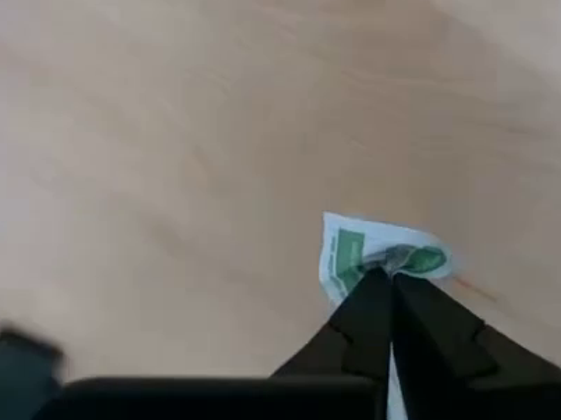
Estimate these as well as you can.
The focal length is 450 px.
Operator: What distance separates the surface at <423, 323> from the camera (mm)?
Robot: Looks like 73mm.
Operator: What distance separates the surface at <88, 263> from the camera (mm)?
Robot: Looks like 160mm.
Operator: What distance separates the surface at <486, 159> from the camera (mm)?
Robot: Looks like 120mm.
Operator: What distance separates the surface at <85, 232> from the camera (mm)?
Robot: Looks like 155mm.
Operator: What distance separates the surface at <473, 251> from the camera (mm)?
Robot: Looks like 132mm.
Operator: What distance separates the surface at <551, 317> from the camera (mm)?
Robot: Looks like 136mm.
